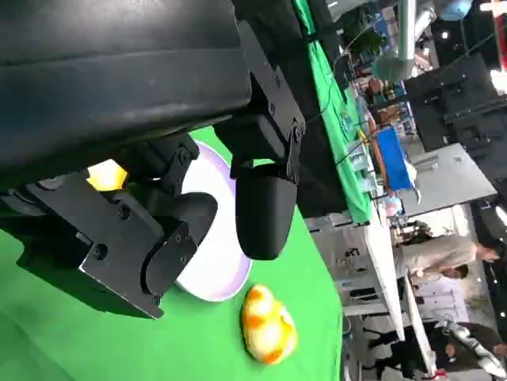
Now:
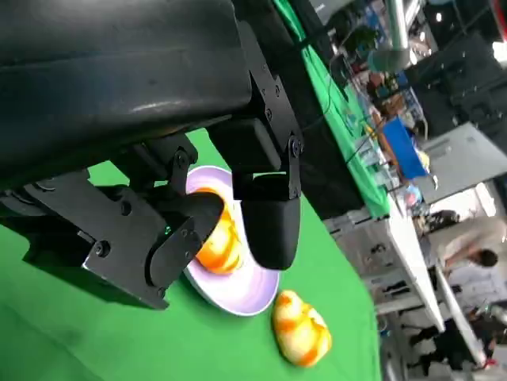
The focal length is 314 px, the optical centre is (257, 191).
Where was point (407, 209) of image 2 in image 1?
[386, 219]
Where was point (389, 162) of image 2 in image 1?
[377, 170]
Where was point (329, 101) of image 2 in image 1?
[328, 100]
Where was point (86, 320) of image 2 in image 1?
[43, 293]
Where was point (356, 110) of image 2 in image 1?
[353, 114]
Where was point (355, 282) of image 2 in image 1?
[327, 284]
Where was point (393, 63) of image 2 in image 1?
[395, 73]
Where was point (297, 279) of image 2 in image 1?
[272, 275]
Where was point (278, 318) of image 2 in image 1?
[248, 313]
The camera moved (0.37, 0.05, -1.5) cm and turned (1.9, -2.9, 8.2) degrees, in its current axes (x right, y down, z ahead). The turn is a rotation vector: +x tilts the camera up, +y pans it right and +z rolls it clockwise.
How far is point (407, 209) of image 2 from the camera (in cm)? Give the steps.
Same point in image 1: (386, 219)
Lens distortion: small
Corrected for the turn = (386, 219) rotated by (-1.9, 2.9, -8.2) degrees = (409, 210)
Parallax in x = 409 - 407 = 2 px, too small to triangulate
Estimated depth ≈ 203.6 cm
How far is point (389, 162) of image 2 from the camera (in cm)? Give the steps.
Same point in image 1: (377, 170)
Lens distortion: small
Corrected for the turn = (377, 170) rotated by (-1.9, 2.9, -8.2) degrees = (392, 162)
Parallax in x = 392 - 389 = 3 px, too small to triangulate
Estimated depth ≈ 126.7 cm
